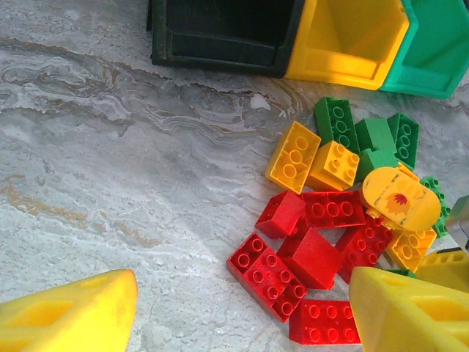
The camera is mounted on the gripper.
Question: To slide the green lego at pixel (334, 119) toward the centre of the photo, which side of it should I push, left or right?
Answer: right

Question: Answer true or false: in the wrist camera view, the gripper is to the right of the orange lego at pixel (333, 171).
Answer: false

